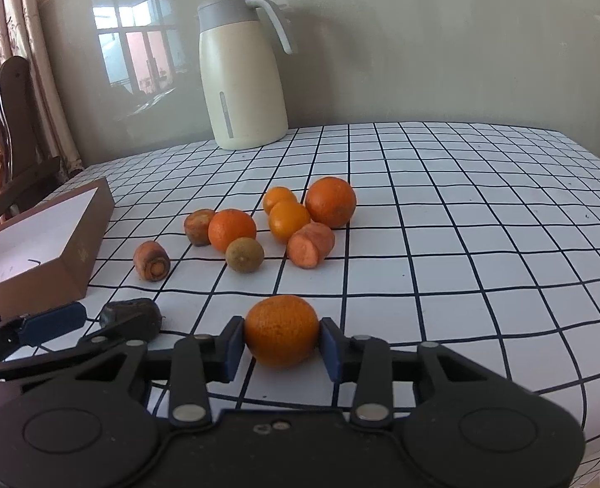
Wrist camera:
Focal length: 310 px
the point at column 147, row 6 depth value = 18 inches
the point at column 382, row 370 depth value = 3 inches
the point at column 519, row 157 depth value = 14 inches
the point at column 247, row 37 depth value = 16 inches
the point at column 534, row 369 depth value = 5 inches
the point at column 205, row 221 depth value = 11 inches
